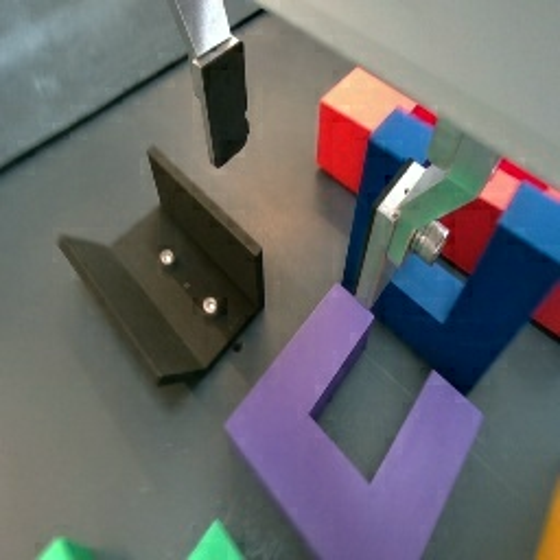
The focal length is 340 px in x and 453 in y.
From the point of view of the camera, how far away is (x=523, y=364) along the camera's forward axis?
229 mm

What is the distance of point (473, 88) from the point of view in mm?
56

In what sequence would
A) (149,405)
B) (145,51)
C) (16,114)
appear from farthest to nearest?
1. (145,51)
2. (16,114)
3. (149,405)

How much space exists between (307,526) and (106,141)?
1.087 feet

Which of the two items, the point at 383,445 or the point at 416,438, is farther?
the point at 383,445

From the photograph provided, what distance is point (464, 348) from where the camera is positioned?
0.655 ft

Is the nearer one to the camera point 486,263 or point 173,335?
point 486,263

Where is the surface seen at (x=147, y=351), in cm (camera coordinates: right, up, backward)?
(-7.3, -3.1, -19.7)

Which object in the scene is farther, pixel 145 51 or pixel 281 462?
pixel 145 51

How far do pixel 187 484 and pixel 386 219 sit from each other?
0.528 feet

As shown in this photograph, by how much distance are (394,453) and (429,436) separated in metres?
0.021

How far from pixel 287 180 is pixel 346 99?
73 mm

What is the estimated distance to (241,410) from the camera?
18.7 cm

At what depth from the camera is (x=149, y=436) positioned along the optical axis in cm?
21.0

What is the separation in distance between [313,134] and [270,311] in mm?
169

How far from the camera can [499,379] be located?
224 millimetres

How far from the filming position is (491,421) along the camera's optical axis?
212 millimetres

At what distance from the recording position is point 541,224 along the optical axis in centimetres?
15.1

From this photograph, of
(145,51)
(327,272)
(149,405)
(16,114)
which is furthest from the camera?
(145,51)

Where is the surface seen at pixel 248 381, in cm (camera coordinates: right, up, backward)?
(-1.7, -5.1, -22.6)

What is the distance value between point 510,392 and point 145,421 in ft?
0.774

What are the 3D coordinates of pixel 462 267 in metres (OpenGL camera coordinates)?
(0.146, 0.007, -0.262)

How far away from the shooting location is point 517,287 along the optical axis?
15.9cm
